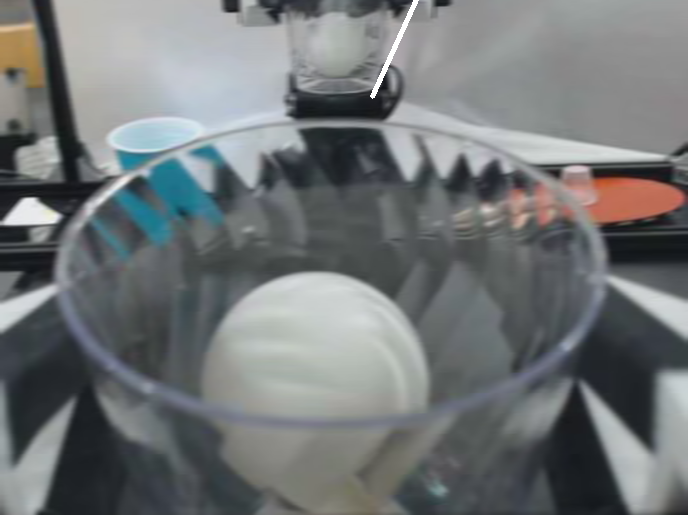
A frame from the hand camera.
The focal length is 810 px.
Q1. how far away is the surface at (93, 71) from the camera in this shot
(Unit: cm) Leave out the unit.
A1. 94.9

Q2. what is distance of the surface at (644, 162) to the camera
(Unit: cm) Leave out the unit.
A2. 98.5

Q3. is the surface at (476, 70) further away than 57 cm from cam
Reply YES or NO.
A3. YES.

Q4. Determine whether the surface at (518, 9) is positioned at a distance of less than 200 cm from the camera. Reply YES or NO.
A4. YES.

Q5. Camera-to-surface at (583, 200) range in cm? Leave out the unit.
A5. 87.9

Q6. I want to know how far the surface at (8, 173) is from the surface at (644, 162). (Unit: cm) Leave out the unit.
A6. 78.2

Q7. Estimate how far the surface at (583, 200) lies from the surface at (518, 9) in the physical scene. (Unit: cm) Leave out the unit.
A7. 28.9

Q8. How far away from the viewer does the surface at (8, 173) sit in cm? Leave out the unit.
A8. 100.1

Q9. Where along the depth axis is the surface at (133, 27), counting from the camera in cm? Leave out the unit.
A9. 94.8

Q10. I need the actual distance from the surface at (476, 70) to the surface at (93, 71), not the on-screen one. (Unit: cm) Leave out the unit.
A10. 49.0

